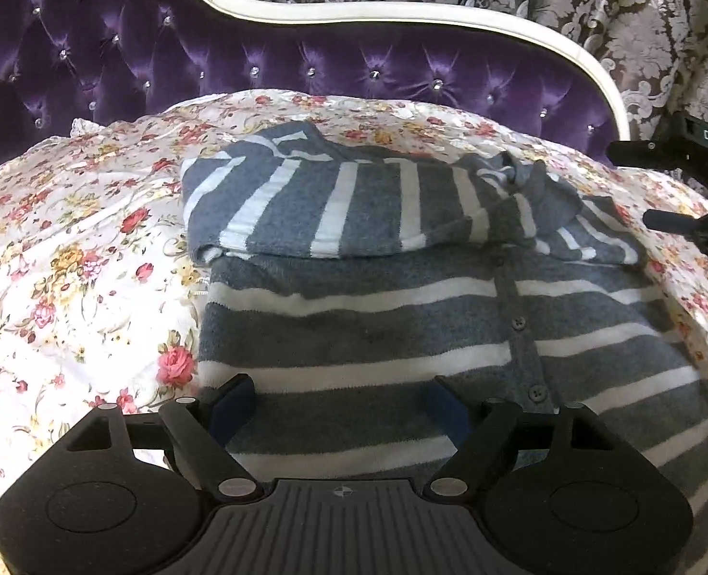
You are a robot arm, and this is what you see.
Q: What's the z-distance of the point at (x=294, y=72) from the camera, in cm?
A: 46.9
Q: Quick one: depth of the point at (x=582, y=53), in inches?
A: 16.1
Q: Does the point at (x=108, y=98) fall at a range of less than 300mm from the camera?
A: No
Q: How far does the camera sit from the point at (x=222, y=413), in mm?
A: 106
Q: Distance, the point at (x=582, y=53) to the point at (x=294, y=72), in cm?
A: 48.3
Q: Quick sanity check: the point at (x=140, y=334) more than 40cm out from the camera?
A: No
